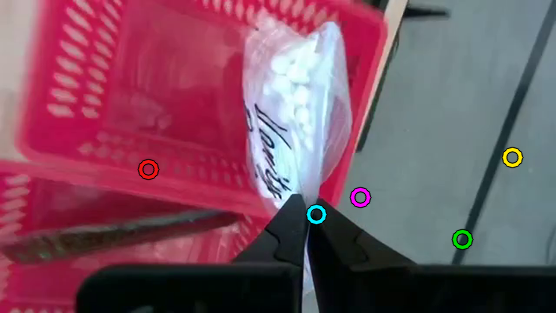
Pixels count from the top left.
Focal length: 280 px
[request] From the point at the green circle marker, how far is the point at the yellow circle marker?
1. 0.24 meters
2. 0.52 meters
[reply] 2
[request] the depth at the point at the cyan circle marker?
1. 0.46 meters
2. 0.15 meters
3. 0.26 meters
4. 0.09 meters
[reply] 4
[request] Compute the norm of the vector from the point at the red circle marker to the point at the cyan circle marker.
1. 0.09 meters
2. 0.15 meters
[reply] 1
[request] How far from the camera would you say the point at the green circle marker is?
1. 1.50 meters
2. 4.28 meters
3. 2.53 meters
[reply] 1
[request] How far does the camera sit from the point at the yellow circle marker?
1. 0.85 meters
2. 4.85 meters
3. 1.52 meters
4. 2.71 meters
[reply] 3
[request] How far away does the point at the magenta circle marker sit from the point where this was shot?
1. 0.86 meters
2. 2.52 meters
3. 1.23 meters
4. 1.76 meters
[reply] 3
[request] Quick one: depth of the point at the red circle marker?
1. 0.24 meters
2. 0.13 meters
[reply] 2
